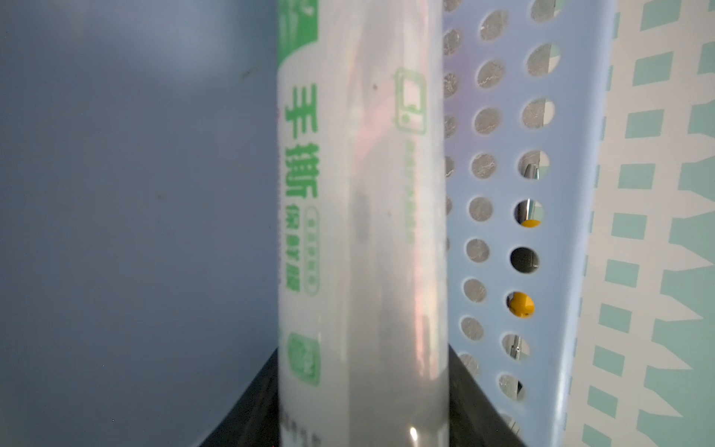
(1) Tell me the along-axis distance from the gripper's tips to the perforated basket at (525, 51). [cm] No need to be exact. Spell it out.
Solution: Four centimetres
(2) Before grasping the perforated basket, what lateral and vertical alignment move is needed? [cm] No need to be exact. Spell it out.
Solution: Six centimetres to the right, ten centimetres up
